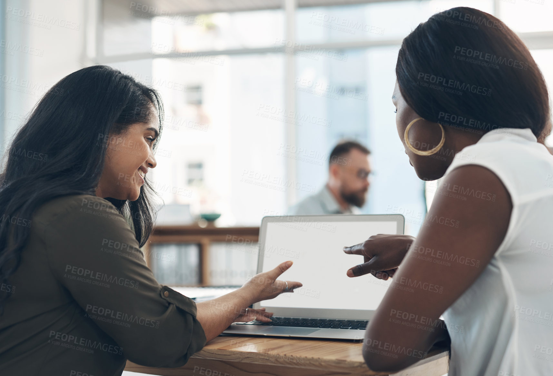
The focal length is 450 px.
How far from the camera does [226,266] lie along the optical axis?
3770 millimetres

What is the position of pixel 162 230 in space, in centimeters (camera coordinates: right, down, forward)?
(-96, 35, 378)

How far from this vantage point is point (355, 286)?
1194 mm

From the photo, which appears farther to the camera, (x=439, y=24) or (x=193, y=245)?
(x=193, y=245)

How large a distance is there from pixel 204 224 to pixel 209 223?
0.15 ft

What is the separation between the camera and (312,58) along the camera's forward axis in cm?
401

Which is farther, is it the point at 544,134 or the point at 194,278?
the point at 194,278

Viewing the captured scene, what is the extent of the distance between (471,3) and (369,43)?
0.91 metres

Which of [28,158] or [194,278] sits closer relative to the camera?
[28,158]

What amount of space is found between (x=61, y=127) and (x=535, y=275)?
960 millimetres

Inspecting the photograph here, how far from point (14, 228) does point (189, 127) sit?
3.39 m

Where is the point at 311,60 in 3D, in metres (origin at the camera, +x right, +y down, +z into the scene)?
(0.31, -1.13, 4.01)

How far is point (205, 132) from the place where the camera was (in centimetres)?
412

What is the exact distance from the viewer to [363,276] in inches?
47.2

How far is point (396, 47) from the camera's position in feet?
12.7

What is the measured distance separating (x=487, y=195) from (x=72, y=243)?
70cm

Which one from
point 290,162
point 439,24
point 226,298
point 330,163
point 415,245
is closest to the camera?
point 415,245

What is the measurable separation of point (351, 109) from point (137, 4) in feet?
7.52

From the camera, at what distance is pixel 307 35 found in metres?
4.01

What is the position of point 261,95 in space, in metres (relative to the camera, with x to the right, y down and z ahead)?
(-0.14, -0.84, 4.11)

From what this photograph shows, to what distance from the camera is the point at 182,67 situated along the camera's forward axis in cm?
422

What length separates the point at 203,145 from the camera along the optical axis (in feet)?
13.5

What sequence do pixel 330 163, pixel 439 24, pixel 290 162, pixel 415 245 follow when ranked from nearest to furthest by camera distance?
pixel 415 245 → pixel 439 24 → pixel 330 163 → pixel 290 162
